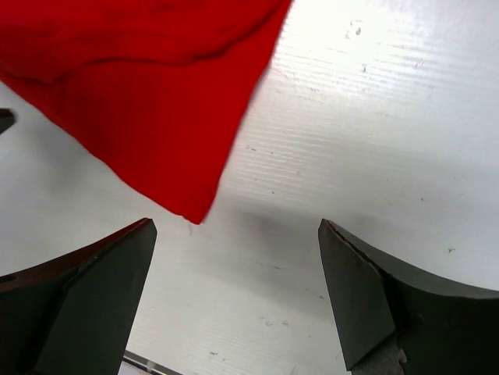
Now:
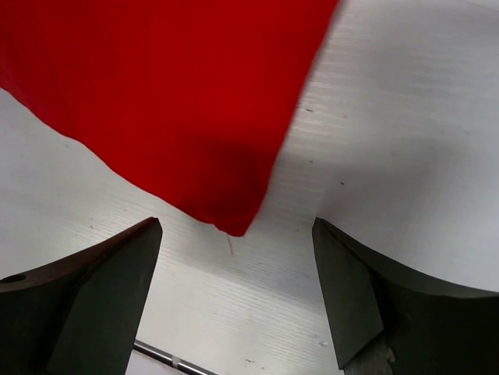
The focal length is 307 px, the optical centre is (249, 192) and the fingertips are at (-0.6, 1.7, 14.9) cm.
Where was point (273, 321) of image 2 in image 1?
[232, 307]
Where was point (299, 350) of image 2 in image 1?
[250, 333]
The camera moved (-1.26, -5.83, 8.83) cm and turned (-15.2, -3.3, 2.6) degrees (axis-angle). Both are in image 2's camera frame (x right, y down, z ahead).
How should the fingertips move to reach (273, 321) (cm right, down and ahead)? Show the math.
Same point in image 1: (232, 307)
Lens distortion: small
With the camera's turn undone = (232, 307) rotated by (15.2, 3.3, -2.6) degrees = (253, 221)
Parallax in y = 221 - 321 = -100 px
Pixels from centre = 221 - 192 = 29 px
Depth = (focal length * move down - pixels from centre * move ahead) / parallax = (307 * (-5.83) - 29 * 8.83) / (-100) = (-1789.81 - 256.07) / (-100) = -2045.88 / (-100) = 20.5 cm
Right of the camera = (x - centre x) * depth / focal length = (273 - 249) * 20.5 / 307 = 1.6 cm
Down from the camera = (y - centre y) * depth / focal length = (321 - 192) * 20.5 / 307 = 8.6 cm
From the fingertips = (right, down, depth) - fingertips = (1.6, 8.6, 20.5) - (-0.6, 1.7, 14.9) = (2.2, 6.9, 5.6) cm
Between the fingers? no
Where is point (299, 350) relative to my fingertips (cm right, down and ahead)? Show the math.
Same point in image 1: (250, 333)
Lens distortion: small
With the camera's turn undone = (250, 333) rotated by (15.2, 3.3, -2.6) degrees = (271, 243)
Parallax in y = 243 - 350 = -107 px
Pixels from centre = 243 - 192 = 51 px
Depth = (focal length * move down - pixels from centre * move ahead) / parallax = (307 * (-5.83) - 51 * 8.83) / (-107) = (-1789.81 - 450.33) / (-107) = -2240.14 / (-107) = 20.9 cm
Right of the camera = (x - centre x) * depth / focal length = (299 - 249) * 20.9 / 307 = 3.4 cm
Down from the camera = (y - centre y) * depth / focal length = (350 - 192) * 20.9 / 307 = 10.8 cm
From the fingertips = (right, down, depth) - fingertips = (3.4, 10.8, 20.9) - (-0.6, 1.7, 14.9) = (4.0, 9.1, 6.0) cm
Between the fingers? no
